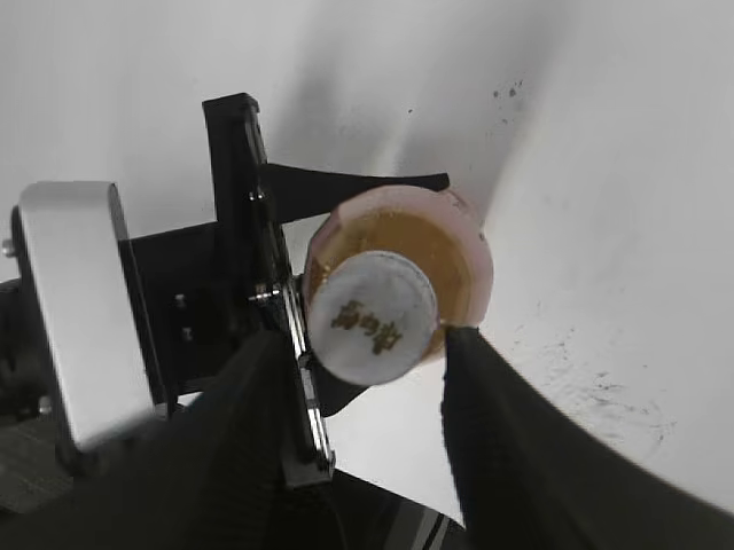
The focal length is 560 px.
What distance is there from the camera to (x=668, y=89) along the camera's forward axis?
309 millimetres

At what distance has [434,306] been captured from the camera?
0.414 feet

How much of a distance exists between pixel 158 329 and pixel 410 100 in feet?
0.681

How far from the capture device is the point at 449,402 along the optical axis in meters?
0.112

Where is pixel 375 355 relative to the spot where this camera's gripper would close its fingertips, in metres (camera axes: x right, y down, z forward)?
(0.002, -0.004, 0.000)

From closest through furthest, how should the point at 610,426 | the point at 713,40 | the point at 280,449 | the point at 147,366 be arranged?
the point at 280,449 < the point at 147,366 < the point at 713,40 < the point at 610,426

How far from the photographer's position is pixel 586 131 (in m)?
0.319

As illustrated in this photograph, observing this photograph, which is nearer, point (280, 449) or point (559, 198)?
point (280, 449)

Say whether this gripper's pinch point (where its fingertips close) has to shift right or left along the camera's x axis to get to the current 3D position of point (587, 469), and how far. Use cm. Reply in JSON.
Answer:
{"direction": "right", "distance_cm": 2.8}

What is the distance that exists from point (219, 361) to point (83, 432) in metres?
0.059

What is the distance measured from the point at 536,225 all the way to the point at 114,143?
272mm

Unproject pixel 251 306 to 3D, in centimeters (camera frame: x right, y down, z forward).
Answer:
(-4.2, 1.9, 19.8)

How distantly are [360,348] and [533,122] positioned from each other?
0.243 metres

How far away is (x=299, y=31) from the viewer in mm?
339

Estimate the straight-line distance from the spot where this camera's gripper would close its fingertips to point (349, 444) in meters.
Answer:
0.266

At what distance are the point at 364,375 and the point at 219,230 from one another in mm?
103

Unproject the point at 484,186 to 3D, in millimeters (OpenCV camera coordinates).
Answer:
(68, -40, 332)

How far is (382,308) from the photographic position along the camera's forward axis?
120mm

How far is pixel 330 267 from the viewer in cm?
16.1

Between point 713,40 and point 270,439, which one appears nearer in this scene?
point 270,439

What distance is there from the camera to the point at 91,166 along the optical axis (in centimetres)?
37.4

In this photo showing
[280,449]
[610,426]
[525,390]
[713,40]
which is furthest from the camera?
[610,426]

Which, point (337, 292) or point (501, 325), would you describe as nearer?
point (337, 292)

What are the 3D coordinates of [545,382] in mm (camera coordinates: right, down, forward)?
(106, 77, 340)

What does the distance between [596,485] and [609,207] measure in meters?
0.283

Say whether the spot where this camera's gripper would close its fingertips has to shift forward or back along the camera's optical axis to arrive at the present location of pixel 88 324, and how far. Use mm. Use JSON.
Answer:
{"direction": "forward", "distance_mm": 19}

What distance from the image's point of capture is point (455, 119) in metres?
0.330
